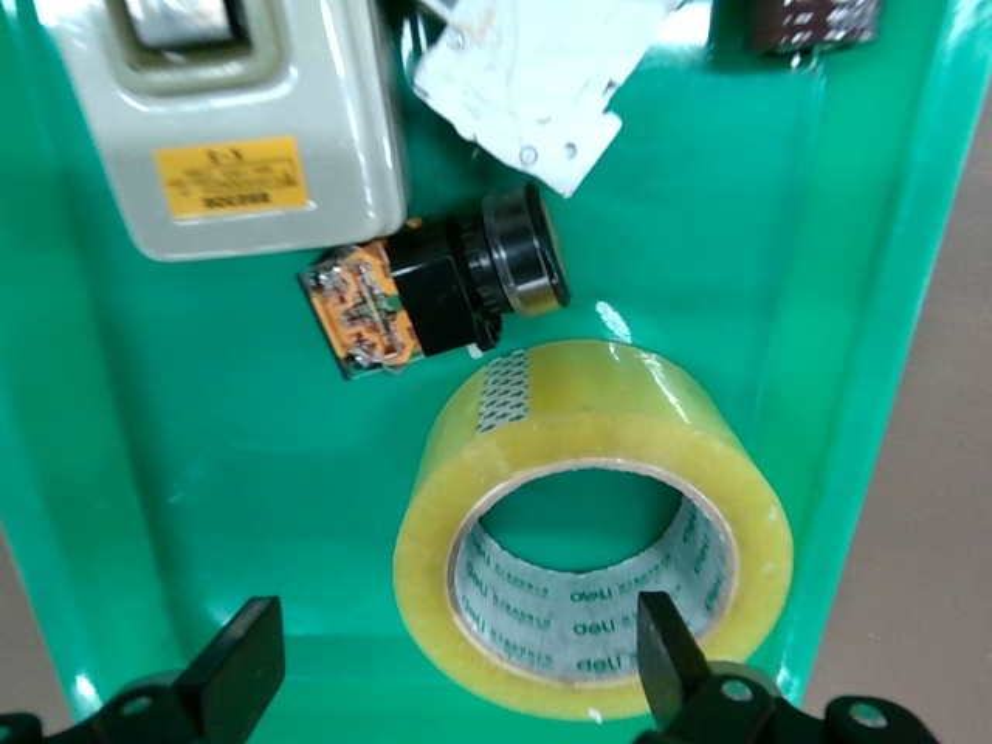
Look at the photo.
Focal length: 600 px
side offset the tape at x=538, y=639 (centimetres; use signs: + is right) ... +2.3
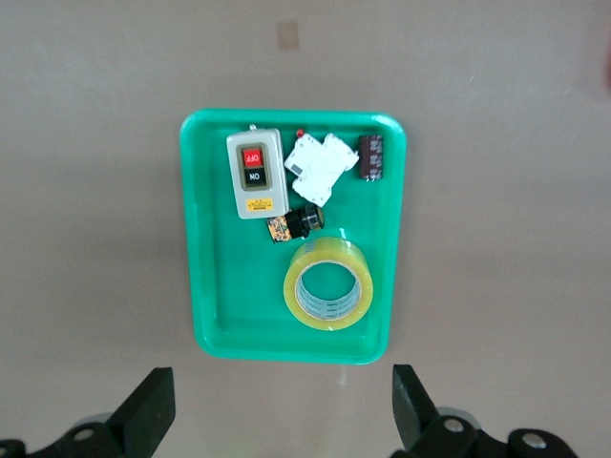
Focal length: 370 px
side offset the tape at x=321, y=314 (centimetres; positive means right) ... +2.6
